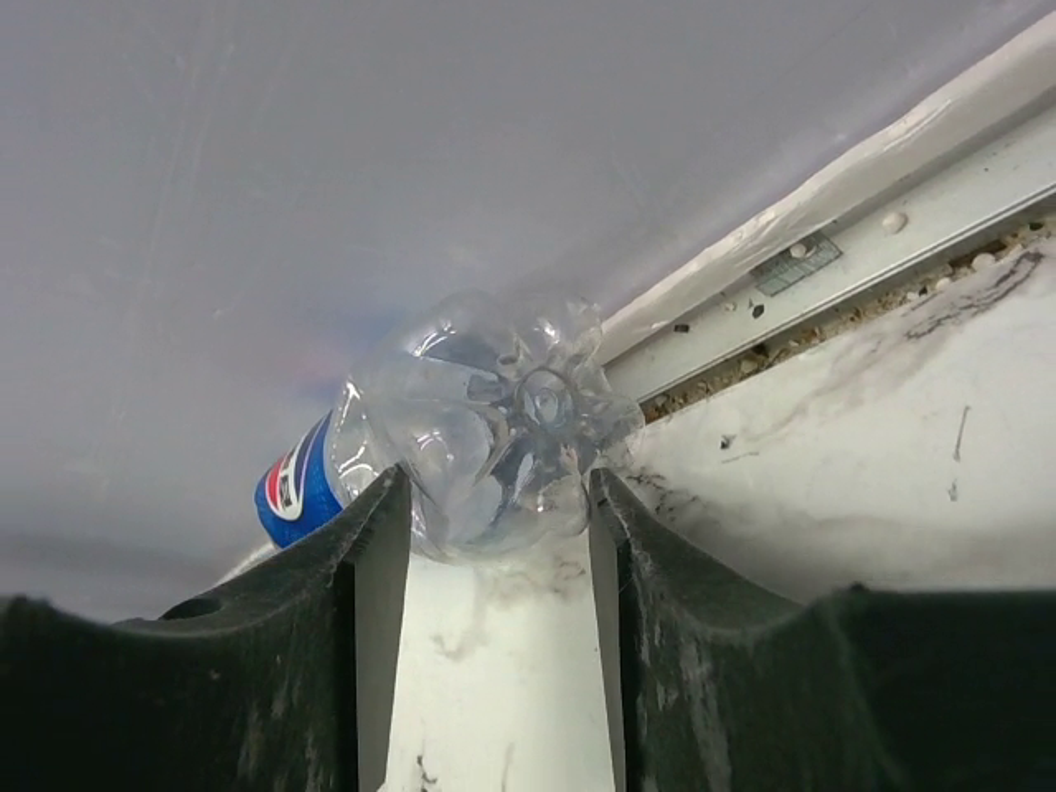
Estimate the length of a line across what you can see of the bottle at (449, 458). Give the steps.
Real size ≈ 7.0 cm
Endpoints: (442, 559), (461, 293)
Size in pixels = √((461 − 442)² + (559 − 293)²) = 267 px
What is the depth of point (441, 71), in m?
0.117
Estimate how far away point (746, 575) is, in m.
0.122
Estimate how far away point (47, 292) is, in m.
0.175
